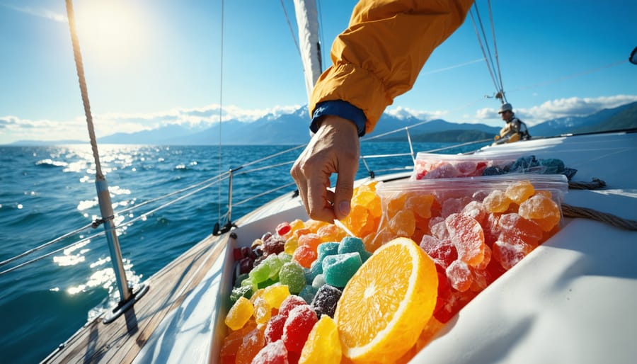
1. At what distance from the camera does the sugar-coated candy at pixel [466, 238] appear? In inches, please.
8.4 inches
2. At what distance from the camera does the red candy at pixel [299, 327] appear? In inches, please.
8.5 inches
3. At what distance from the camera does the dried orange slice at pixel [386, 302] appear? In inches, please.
7.3 inches
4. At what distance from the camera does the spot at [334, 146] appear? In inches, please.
9.4 inches
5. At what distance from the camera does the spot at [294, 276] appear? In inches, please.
11.4 inches
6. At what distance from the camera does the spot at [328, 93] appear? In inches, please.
10.3 inches
